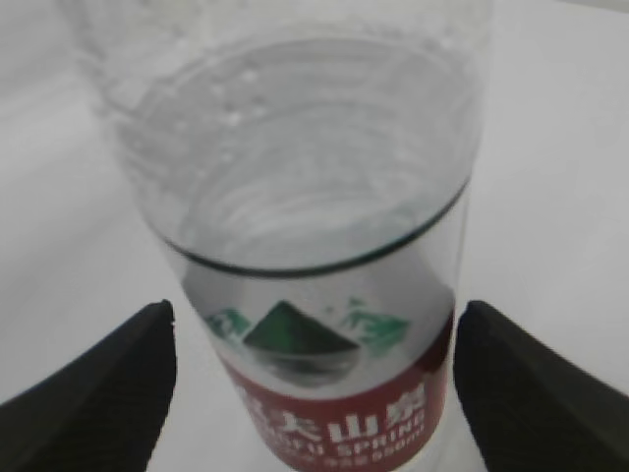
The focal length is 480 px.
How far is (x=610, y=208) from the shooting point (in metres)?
0.24

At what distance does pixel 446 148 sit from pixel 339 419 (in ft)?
0.70

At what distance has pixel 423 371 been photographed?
0.347 feet

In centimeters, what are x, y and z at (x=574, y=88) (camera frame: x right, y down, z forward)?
(16.6, -8.4, 31.3)

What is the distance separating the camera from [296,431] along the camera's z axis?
4.33 inches

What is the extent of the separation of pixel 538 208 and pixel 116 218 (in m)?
0.23

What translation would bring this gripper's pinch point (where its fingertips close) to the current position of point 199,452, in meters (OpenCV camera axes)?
(-0.043, 0.063, 0.061)

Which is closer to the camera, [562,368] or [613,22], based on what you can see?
[562,368]

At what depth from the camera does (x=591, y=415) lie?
71 mm

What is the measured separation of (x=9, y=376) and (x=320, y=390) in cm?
19.0

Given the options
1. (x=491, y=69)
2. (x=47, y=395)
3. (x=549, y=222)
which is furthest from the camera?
(x=491, y=69)

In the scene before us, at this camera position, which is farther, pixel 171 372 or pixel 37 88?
pixel 37 88

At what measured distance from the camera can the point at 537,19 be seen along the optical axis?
385mm

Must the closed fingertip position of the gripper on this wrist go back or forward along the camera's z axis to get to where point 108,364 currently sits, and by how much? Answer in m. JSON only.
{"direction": "back", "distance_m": 0.034}

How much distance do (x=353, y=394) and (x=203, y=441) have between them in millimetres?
114

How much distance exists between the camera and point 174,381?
11.9 centimetres

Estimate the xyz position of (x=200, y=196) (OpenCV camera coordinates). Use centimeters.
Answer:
(-6.8, -1.3, 28.4)

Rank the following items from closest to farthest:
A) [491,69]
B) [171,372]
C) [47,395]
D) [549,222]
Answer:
1. [47,395]
2. [171,372]
3. [549,222]
4. [491,69]

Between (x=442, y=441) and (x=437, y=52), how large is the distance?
0.940 feet

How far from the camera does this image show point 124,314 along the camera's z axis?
23.4 cm

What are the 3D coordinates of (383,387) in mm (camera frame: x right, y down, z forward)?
(14, 34, 98)

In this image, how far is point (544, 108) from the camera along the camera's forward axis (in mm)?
302

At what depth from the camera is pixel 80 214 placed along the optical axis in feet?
0.96

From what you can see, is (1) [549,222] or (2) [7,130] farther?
(2) [7,130]

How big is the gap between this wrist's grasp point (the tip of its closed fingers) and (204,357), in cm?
10.8

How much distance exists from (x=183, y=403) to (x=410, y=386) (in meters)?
0.12

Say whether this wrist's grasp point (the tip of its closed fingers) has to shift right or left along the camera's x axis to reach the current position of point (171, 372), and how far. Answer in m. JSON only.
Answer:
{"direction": "left", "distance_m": 0.034}
